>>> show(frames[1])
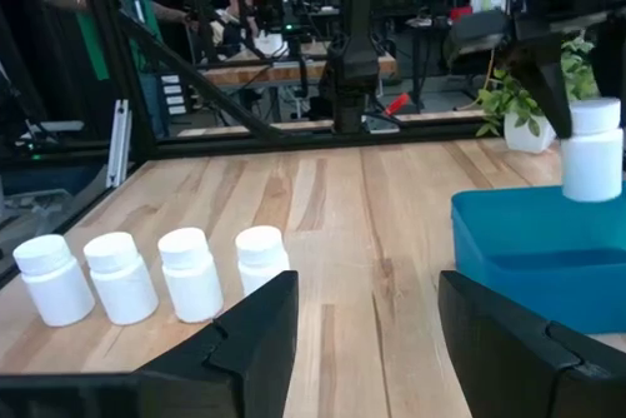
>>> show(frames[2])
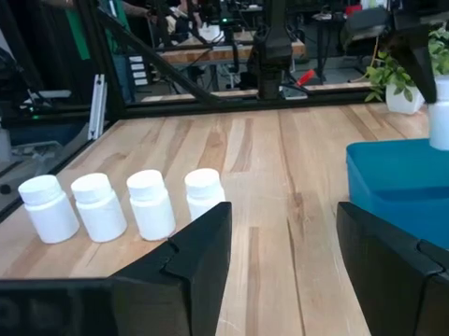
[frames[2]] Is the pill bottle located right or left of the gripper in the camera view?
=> left
